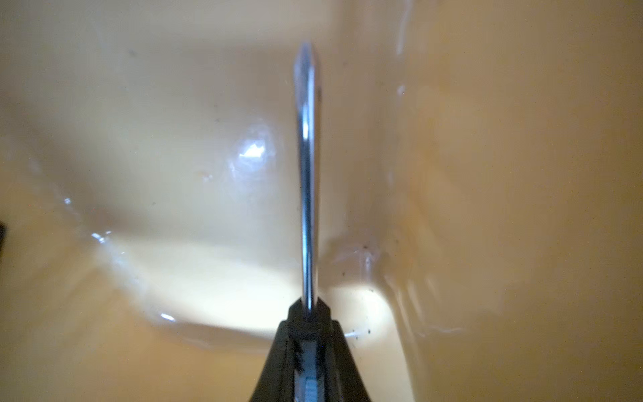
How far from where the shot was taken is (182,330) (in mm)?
139

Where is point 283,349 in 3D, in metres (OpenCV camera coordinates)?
(-0.009, 0.043, 0.072)

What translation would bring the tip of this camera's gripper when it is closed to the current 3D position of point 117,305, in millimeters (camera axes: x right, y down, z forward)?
(-108, 1, 28)

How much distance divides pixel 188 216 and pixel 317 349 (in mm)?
73

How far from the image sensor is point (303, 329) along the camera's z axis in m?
0.080

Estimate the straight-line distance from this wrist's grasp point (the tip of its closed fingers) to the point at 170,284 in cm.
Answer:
8.6

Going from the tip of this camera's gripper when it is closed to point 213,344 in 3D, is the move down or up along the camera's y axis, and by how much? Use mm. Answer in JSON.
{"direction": "down", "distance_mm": 32}

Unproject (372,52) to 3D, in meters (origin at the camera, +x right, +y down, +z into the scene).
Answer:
(0.016, -0.038, 0.061)

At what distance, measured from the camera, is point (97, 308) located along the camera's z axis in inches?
4.59

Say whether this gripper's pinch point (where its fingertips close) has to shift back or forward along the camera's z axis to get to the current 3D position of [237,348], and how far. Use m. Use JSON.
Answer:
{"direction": "forward", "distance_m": 0.048}

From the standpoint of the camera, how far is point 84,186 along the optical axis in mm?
92

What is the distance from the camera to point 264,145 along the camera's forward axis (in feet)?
0.265

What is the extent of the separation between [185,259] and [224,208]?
4.3 cm

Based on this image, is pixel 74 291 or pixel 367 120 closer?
pixel 367 120

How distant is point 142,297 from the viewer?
0.129 m

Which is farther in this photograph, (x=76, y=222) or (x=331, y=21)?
(x=76, y=222)

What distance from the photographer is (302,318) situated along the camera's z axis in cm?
8.4

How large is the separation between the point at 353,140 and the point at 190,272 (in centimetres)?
10.7

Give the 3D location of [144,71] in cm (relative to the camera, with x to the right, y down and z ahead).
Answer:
(-5.4, -4.0, 7.3)

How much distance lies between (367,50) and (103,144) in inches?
3.83

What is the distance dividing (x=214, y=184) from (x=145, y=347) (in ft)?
0.366

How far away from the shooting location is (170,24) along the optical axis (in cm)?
6.5

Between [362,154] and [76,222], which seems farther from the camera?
[76,222]

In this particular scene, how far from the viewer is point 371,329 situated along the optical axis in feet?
0.413
